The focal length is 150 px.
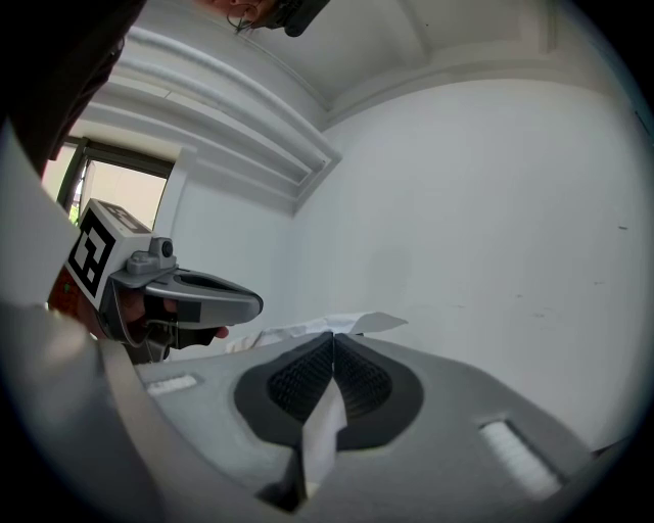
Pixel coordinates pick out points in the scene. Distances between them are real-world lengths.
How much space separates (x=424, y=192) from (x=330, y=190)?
27.61 inches

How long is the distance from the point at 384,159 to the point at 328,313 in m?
1.10

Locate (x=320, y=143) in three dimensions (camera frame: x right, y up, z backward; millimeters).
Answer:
(-71, 864, -1007)

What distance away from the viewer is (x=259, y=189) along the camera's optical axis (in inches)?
46.56

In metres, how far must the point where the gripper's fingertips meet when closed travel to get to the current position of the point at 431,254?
0.77

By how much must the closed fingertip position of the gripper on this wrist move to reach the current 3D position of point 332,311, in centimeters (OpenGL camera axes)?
(2.6, -30.3, -89.8)

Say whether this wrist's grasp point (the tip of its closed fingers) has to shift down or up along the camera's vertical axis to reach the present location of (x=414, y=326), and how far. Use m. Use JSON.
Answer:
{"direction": "down", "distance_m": 0.287}

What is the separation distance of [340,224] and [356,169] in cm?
43.7

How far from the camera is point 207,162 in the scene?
837 mm

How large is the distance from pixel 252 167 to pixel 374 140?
3.288 feet

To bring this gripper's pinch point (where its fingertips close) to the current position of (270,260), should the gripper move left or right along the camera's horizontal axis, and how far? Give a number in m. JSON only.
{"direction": "left", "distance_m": 0.499}

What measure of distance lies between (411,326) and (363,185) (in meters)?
0.91

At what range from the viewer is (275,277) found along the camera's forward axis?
1.29m

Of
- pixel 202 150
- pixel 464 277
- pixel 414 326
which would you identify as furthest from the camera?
pixel 202 150

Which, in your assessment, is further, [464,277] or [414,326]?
[414,326]

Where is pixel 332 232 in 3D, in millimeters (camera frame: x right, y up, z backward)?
(21, 186, -1099)

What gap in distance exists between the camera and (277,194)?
1.33m

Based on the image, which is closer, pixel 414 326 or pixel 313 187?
pixel 414 326

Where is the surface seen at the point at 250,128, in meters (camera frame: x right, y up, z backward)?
(-0.553, 0.913, -0.822)

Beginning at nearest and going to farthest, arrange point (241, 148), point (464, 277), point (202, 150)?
1. point (464, 277)
2. point (202, 150)
3. point (241, 148)

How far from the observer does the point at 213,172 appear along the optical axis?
87.8cm

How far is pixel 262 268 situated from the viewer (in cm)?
120.4

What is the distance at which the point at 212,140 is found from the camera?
81.5cm

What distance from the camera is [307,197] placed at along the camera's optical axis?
4.448 ft

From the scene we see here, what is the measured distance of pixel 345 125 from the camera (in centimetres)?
117.6

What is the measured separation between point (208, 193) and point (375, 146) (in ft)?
4.04

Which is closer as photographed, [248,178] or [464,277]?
[464,277]
